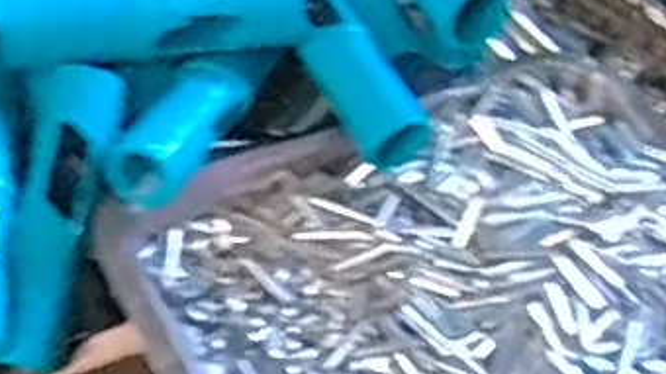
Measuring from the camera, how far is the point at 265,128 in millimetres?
491

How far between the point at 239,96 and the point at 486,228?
0.381ft

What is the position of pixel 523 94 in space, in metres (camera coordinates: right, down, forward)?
(0.088, -0.042, 0.506)

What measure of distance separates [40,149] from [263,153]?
96 mm

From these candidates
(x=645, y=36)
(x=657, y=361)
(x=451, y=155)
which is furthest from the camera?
(x=645, y=36)

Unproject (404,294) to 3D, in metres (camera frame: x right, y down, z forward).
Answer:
(0.029, 0.043, 0.437)

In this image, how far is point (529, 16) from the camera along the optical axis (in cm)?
58.6

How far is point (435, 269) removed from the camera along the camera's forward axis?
1.447 feet

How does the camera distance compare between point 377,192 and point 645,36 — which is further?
point 645,36

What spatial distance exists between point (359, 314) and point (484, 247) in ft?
0.188

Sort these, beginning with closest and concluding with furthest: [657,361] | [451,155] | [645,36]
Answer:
[657,361], [451,155], [645,36]

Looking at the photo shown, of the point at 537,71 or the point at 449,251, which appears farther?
the point at 537,71

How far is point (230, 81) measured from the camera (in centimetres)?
46.1

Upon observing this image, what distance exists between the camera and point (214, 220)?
46.1 centimetres

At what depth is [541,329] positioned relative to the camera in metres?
0.424

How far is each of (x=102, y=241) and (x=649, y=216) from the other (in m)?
0.225

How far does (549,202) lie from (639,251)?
4.2 centimetres

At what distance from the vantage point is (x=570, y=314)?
426mm

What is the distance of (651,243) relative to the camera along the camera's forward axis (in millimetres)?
456

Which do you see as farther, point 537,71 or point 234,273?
point 537,71

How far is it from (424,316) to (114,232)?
0.124 meters

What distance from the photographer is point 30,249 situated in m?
0.421

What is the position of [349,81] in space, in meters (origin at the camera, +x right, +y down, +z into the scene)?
(0.007, -0.044, 0.461)
